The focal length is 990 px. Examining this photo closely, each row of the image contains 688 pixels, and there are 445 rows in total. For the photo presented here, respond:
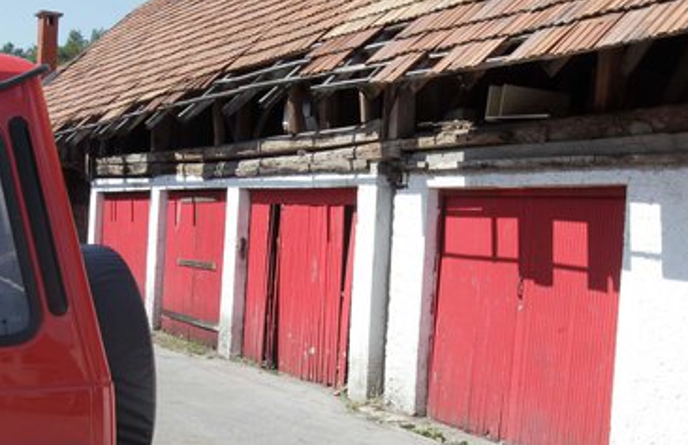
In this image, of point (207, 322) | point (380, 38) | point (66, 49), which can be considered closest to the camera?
point (380, 38)

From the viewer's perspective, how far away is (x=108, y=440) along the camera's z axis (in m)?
2.56

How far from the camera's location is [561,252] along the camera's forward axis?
25.7 feet

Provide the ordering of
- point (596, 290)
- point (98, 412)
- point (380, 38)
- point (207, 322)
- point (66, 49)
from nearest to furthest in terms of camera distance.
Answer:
point (98, 412)
point (596, 290)
point (380, 38)
point (207, 322)
point (66, 49)

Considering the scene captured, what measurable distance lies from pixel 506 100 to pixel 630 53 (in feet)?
3.86

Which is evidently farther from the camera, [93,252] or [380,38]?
[380,38]

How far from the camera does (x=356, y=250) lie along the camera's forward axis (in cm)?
1029

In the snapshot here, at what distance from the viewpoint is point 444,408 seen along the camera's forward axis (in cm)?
903

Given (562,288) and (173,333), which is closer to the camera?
(562,288)

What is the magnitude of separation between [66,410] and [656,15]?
4.88 meters

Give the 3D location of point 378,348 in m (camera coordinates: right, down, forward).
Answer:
(0.35, 1.26, 9.92)

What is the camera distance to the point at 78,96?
19.3 m

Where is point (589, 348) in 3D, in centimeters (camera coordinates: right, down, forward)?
(186, 96, 749)

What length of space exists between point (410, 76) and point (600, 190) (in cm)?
186

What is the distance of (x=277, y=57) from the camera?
11622 mm

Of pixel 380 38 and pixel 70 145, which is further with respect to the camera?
pixel 70 145

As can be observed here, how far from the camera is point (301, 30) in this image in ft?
39.6

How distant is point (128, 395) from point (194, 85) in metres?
10.6

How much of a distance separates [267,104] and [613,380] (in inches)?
232

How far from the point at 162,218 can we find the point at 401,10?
22.4 ft

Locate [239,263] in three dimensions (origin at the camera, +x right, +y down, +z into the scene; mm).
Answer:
(-1343, 534, 12864)

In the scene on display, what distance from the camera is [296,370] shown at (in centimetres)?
1162

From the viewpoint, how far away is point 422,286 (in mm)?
9307
